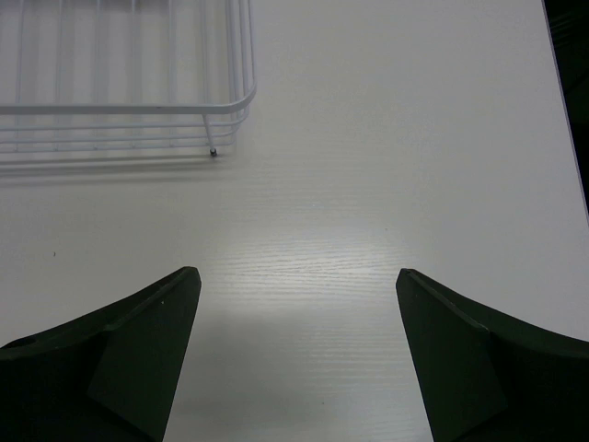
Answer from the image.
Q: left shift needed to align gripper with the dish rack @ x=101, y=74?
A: yes
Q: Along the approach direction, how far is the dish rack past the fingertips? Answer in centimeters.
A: Roughly 23.8 cm ahead of the tips.
